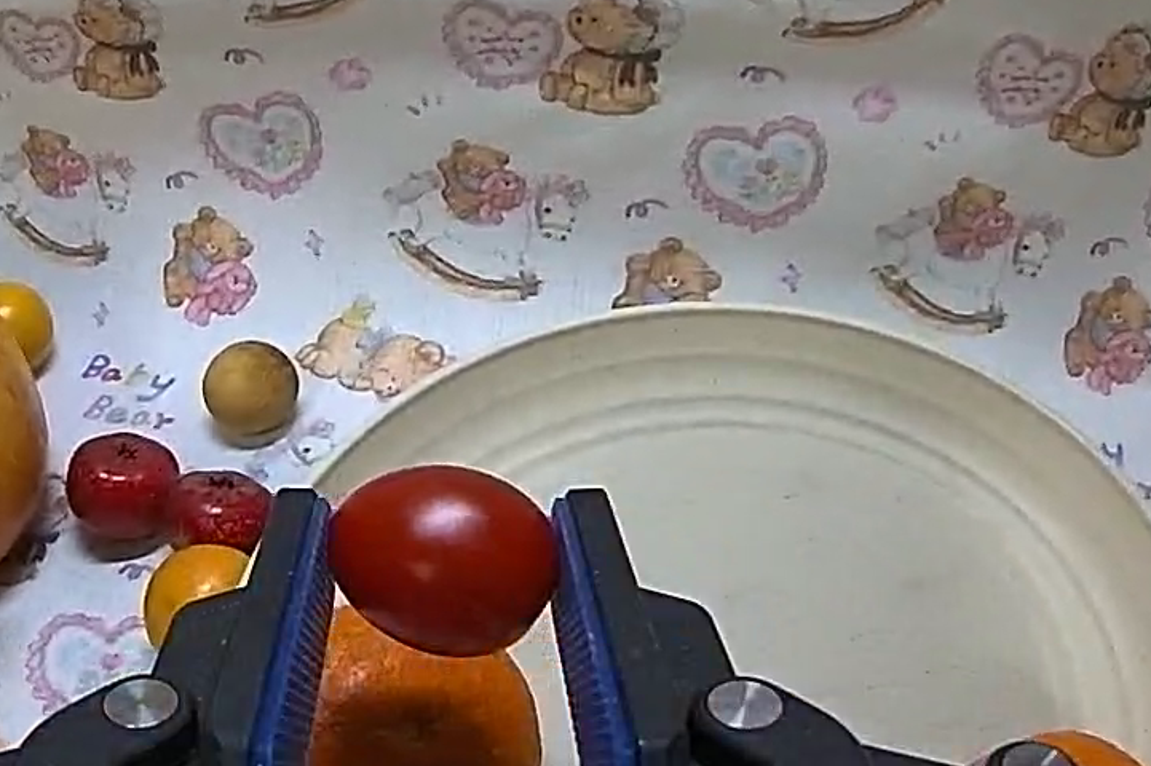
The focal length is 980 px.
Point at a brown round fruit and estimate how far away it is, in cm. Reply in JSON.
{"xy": [251, 390], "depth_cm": 24.0}
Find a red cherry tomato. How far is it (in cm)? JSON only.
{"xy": [442, 557], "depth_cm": 10.7}
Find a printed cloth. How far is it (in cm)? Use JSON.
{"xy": [762, 147], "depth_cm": 23.6}
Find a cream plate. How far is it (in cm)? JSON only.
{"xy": [1001, 514], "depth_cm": 19.5}
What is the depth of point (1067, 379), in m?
0.23
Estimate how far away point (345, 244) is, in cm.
27.7
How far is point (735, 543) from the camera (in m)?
0.20
